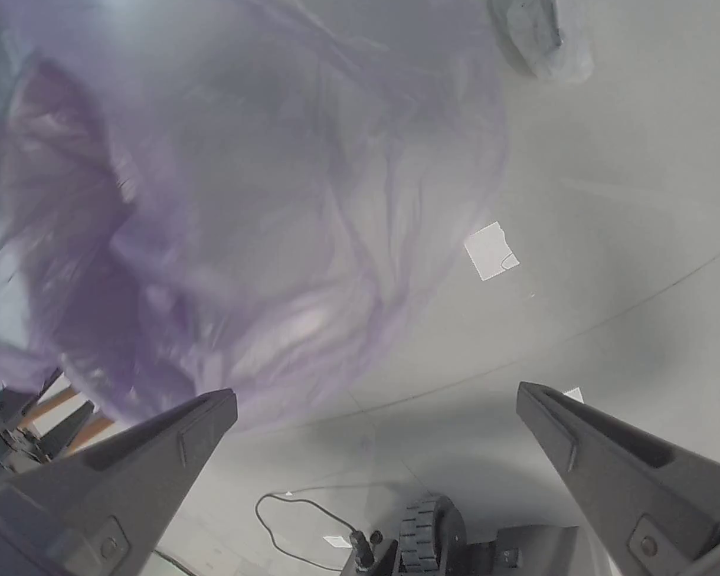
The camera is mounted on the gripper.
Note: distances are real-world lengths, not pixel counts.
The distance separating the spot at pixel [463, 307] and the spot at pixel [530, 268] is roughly 8 centimetres.
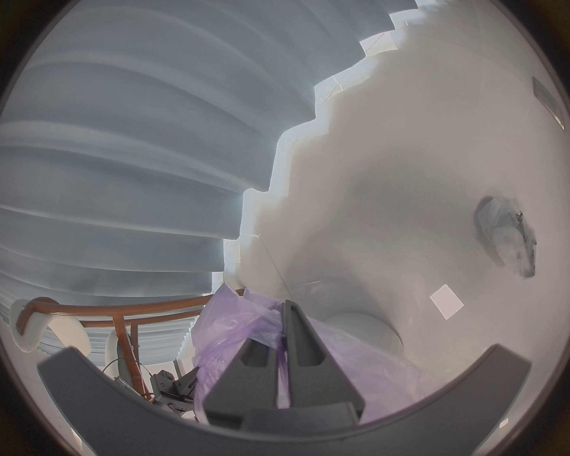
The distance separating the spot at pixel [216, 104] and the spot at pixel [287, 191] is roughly 26 centimetres.
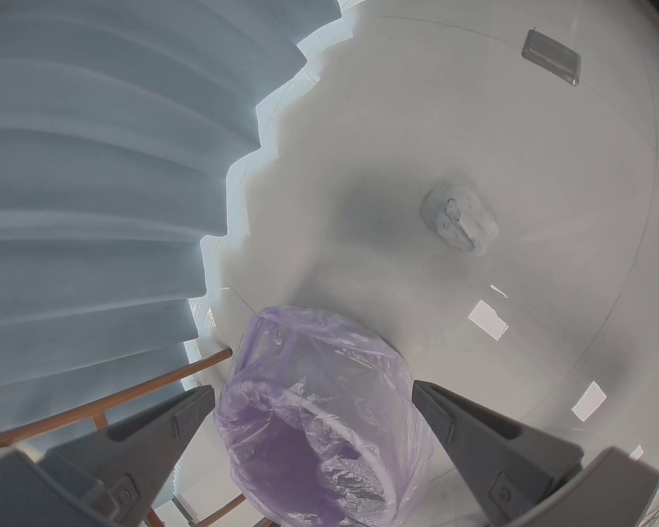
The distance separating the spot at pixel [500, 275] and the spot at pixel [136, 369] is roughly 91 centimetres.
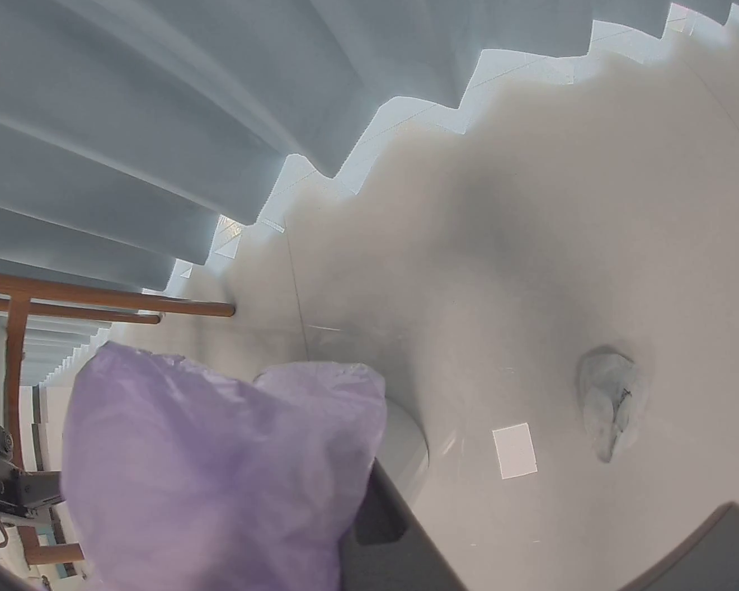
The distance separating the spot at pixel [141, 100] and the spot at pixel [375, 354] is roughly 46 centimetres.
